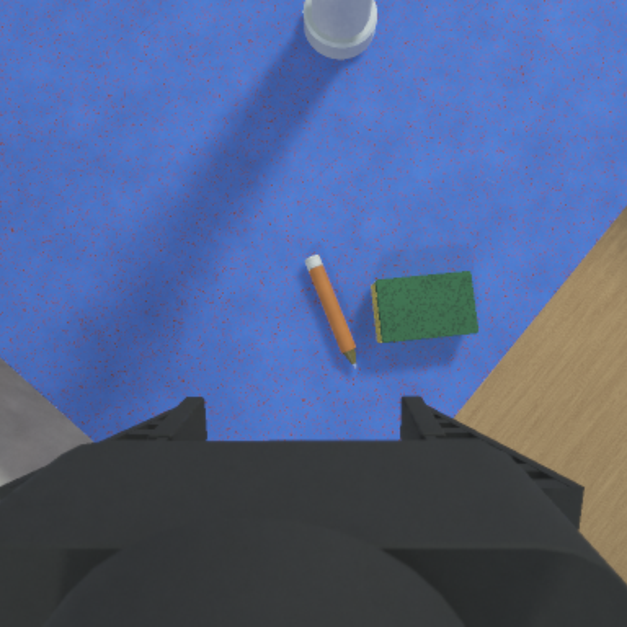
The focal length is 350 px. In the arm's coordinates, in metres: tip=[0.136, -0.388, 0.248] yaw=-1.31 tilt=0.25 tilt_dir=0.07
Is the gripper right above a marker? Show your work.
Marker: pixel (332, 307)
Where the gripper would land: (308, 365)
Error right in the picture ≈ 0.028 m
Error up in the picture ≈ 0.066 m
Picture right, in the arm's axes = (cos(yaw), sin(yaw)) = (cos(-1.31), sin(-1.31)) = (0.258, -0.966)
Picture up, in the arm's axes = (-sin(yaw), cos(yaw)) = (0.966, 0.258)
Move = error right * picture right + error up * picture up = 0.028 * (0.258, -0.966) + 0.066 * (0.966, 0.258) = (0.071, -0.010) m
Goal = tip + move = (0.136, -0.388) + (0.071, -0.010) = (0.207, -0.398) m
Length of the move = sqrt(0.071^2 + (-0.010)^2) = 0.072 m
Lined up (within 0.02 m)? 0.072 >= 0.02, so no
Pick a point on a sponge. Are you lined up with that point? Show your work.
Sponge: pixel (423, 307)
Where the gripper would land: (308, 365)
Error right in the picture ≈ 0.127 m
Error up in the picture ≈ 0.064 m
Picture right, in the arm's axes = (cos(yaw), sin(yaw)) = (cos(-1.31), sin(-1.31)) = (0.258, -0.966)
Picture up, in the arm's axes = (-sin(yaw), cos(yaw)) = (0.966, 0.258)
Move = error right * picture right + error up * picture up = 0.127 * (0.258, -0.966) + 0.064 * (0.966, 0.258) = (0.095, -0.106) m
Goal = tip + move = (0.136, -0.388) + (0.095, -0.106) = (0.231, -0.494) m
Length of the move = sqrt(0.095^2 + (-0.106)^2) = 0.142 m
Lined up (within 0.02 m)? 0.142 >= 0.02, so no
